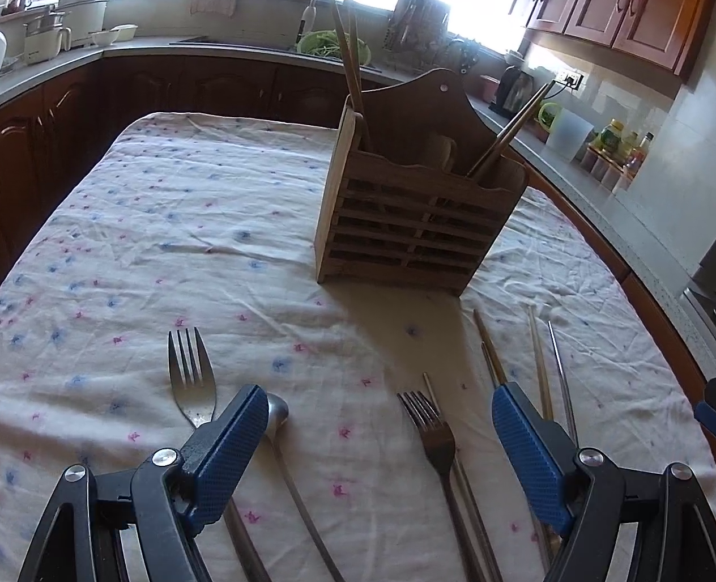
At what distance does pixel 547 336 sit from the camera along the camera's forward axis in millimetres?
322

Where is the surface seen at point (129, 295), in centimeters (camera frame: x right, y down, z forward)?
(-17.2, 0.3, 22.2)

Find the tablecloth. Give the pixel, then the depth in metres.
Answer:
(166,205), 0.310 metres

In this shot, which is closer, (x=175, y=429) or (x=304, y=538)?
(x=304, y=538)

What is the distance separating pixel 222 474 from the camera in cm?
7.7

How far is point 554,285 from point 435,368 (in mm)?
248

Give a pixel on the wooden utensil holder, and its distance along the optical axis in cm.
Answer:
(416, 205), 25.0 cm

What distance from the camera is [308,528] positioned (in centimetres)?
15.1

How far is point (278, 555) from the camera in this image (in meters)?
0.136

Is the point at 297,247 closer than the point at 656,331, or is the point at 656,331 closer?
the point at 297,247

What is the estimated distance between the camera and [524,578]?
14.3 centimetres

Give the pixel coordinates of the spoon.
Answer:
[275, 412]

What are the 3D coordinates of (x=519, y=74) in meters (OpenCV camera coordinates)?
(0.632, -0.872, 1.096)

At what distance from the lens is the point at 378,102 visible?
0.248 metres

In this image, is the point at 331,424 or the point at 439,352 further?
the point at 439,352

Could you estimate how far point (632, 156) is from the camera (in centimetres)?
88.3

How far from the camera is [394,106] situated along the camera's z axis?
0.824 ft

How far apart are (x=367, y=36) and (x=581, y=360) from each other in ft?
5.463

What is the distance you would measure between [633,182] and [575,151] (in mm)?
232

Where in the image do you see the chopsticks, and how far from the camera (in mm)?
(540, 369), 282 mm

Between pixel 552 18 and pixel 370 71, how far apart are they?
0.860 meters
